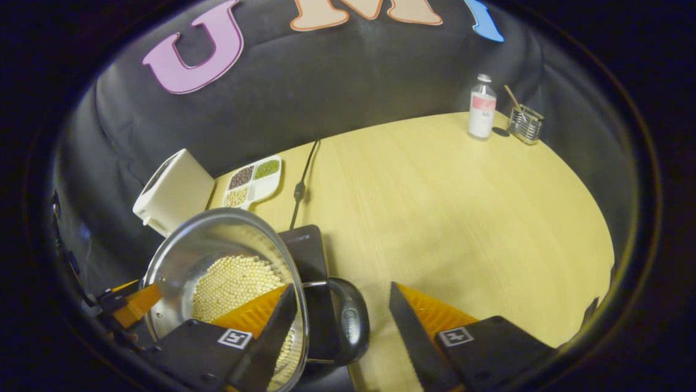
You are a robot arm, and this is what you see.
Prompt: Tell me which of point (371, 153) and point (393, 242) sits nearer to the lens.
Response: point (393, 242)

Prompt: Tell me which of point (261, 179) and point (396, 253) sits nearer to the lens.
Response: point (396, 253)

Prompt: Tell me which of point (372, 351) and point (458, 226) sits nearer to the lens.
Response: point (372, 351)

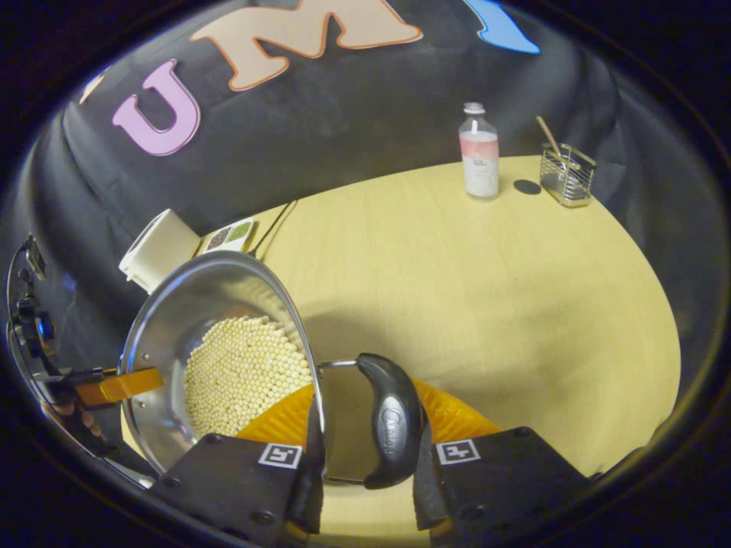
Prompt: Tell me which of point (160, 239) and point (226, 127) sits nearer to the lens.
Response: point (226, 127)

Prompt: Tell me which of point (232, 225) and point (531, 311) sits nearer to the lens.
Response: point (531, 311)

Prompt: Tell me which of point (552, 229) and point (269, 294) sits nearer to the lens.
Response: point (269, 294)

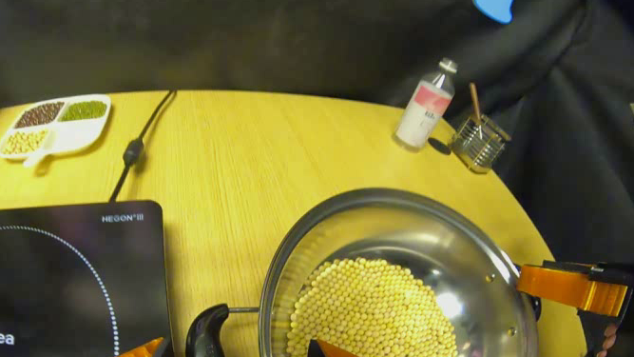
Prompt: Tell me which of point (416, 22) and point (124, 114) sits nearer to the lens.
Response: point (124, 114)

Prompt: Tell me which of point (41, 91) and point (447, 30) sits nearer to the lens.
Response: point (41, 91)

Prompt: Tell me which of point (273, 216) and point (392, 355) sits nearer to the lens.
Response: point (392, 355)

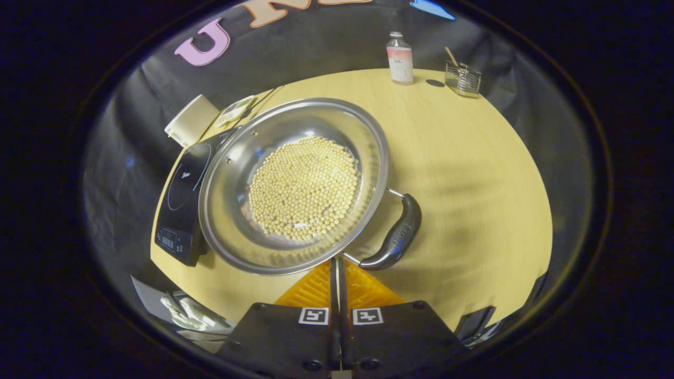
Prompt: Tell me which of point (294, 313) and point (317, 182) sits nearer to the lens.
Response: point (294, 313)

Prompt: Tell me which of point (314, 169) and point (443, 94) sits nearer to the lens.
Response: point (314, 169)

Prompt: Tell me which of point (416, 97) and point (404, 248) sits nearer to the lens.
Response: point (404, 248)

